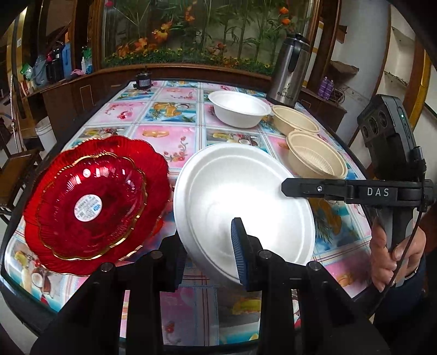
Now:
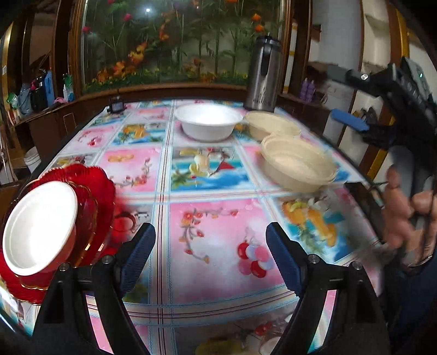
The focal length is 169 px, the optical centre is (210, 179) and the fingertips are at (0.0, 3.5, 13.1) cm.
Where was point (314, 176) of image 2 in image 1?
[329, 172]
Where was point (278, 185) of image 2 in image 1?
[298, 174]
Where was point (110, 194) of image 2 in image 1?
[160, 167]
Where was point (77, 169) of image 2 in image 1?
[119, 141]
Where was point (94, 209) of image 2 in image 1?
[141, 181]
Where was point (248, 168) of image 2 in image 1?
[273, 156]
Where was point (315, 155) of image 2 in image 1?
[331, 153]
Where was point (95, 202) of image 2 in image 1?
[143, 174]
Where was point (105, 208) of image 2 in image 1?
[152, 181]
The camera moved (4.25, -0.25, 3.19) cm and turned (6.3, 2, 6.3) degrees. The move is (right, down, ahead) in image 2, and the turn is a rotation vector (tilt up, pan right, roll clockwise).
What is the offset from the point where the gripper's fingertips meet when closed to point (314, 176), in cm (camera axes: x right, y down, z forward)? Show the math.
Same point in image 1: (329, 172)
Lens distortion: too large to triangulate
Estimated depth: about 27.2 cm
Right of the camera: about 19.5 cm
Down from the camera: about -0.5 cm
Offset = (right, down, depth) - fingertips = (19.5, -0.5, 27.2) - (0.0, 3.5, 13.1) = (19.5, -4.0, 14.1) cm
Between the fingers? no
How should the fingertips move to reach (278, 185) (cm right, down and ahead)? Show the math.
Same point in image 1: (298, 174)
Lens distortion: too large to triangulate
Estimated depth: about 26.1 cm
Right of the camera: about 11.2 cm
Down from the camera: about 1.0 cm
Offset = (right, down, depth) - fingertips = (11.2, 1.0, 26.1) - (0.0, 3.5, 13.1) = (11.2, -2.5, 13.0) cm
Between the fingers? no
